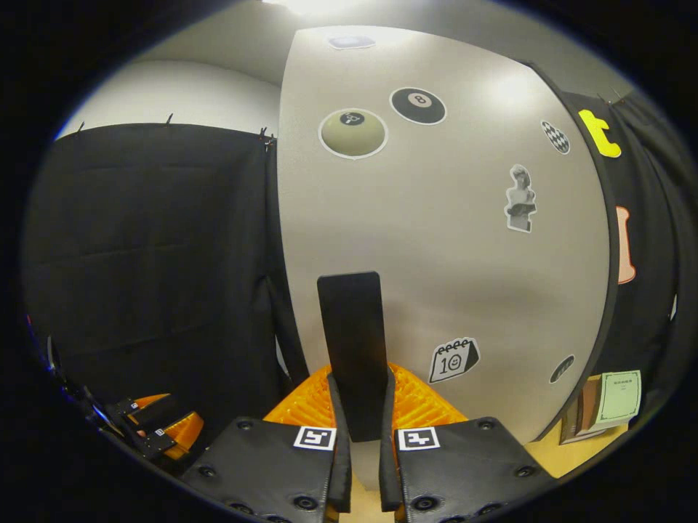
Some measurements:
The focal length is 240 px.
Depth estimate for the flat black handle @ (x=351, y=341), please. approx. 10.3 cm
The smooth cabinet door @ (x=451, y=276) is how far from the camera? approx. 13.5 cm
What's the camera's distance to the surface at (x=280, y=156)? approx. 14.1 cm
Quick one: depth of the surface at (x=443, y=269)? approx. 13.5 cm
